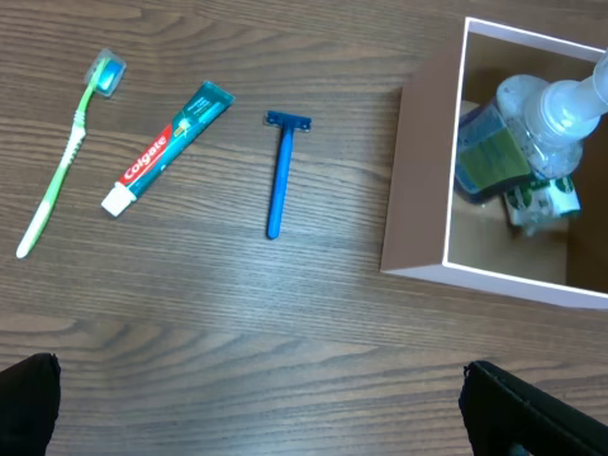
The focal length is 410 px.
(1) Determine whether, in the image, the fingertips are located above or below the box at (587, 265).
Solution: below
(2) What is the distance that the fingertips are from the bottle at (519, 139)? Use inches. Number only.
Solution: 11.2
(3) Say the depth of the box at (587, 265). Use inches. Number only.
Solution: 14.5
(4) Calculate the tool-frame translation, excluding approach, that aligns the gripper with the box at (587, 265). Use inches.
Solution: 11.5 right, 4.7 down
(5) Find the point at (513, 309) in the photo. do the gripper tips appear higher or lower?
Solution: lower
